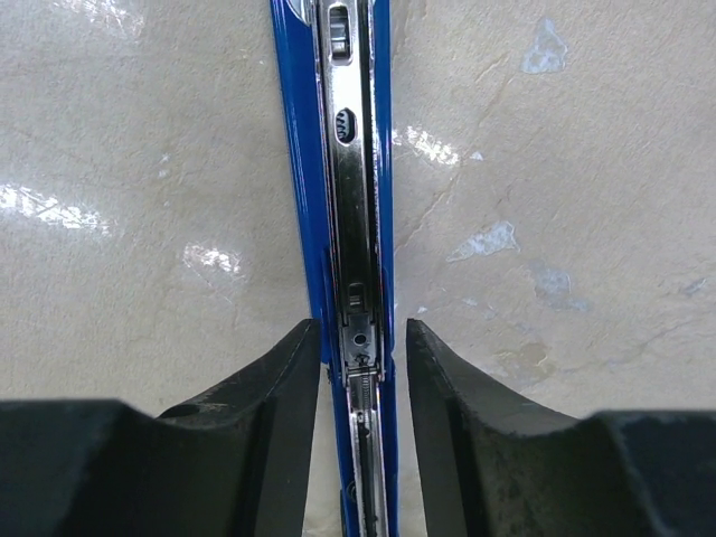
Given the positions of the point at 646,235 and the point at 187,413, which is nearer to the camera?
the point at 187,413

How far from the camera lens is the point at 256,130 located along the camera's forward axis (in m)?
0.148

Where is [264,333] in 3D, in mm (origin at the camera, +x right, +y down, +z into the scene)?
(-41, 23, 177)

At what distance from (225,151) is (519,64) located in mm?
107

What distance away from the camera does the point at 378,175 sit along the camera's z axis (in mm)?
132

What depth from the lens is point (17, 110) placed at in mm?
134

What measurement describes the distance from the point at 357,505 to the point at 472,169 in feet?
0.465

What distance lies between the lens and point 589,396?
22.1 cm

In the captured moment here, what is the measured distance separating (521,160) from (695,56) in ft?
0.247

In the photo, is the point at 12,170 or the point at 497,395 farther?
the point at 12,170

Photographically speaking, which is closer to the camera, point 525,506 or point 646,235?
point 525,506

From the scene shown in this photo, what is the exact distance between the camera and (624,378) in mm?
220

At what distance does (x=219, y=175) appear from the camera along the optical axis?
15.1 centimetres

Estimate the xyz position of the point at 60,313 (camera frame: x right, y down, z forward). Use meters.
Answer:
(-0.112, 0.014, 0.160)

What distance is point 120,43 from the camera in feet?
0.432

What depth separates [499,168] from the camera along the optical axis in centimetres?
16.7

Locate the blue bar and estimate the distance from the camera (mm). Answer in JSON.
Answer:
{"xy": [298, 168], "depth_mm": 150}

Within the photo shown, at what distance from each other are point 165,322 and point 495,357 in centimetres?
14.1
